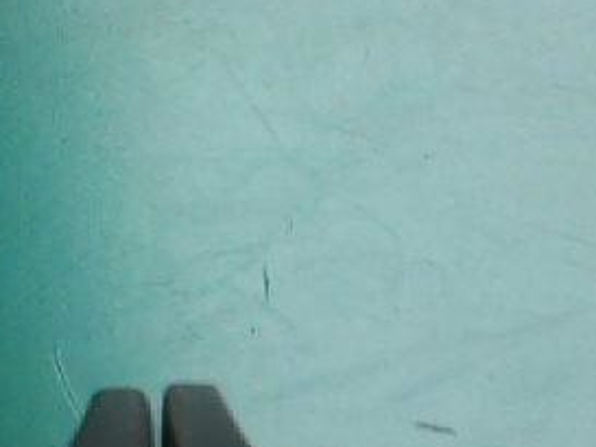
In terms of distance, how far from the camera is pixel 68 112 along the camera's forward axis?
0.282 metres

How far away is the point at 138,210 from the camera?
275mm

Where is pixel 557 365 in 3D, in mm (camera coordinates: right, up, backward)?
(61, -34, -272)

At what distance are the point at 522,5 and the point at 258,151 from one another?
0.277 ft

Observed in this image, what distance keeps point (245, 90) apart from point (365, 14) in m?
0.041

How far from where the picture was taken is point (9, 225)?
0.270 metres

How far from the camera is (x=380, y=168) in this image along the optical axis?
285mm

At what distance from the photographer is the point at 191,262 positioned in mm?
271

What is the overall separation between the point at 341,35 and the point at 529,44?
1.96 inches

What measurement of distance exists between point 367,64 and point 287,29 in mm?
24

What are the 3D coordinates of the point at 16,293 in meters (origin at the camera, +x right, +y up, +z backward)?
(-0.070, -0.018, -0.264)

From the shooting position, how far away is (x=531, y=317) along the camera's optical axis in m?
0.275

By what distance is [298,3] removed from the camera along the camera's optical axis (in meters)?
0.299

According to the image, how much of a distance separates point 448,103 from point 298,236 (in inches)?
2.17

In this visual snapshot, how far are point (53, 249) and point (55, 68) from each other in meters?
0.052

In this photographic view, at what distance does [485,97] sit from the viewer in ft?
0.965

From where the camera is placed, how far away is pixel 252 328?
0.877ft

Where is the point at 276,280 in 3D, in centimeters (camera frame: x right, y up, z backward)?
(-0.6, -1.4, -27.2)
